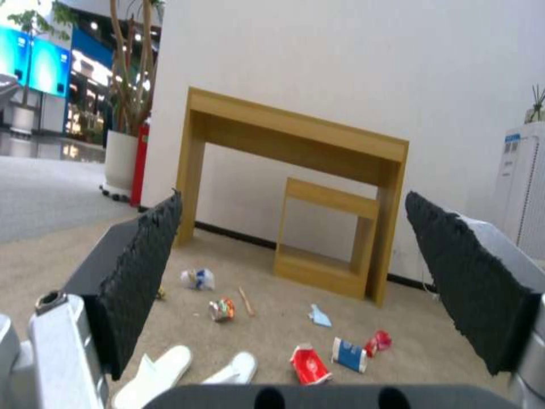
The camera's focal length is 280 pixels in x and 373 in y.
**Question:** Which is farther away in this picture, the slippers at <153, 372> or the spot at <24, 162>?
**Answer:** The spot at <24, 162>

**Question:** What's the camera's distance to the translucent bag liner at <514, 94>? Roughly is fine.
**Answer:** I'd need a view that shows the translucent bag liner, and this one doesn't.

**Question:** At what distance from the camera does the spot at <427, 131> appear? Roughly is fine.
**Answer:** 2.1 m

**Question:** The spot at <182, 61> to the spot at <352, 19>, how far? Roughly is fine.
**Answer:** 1.4 m

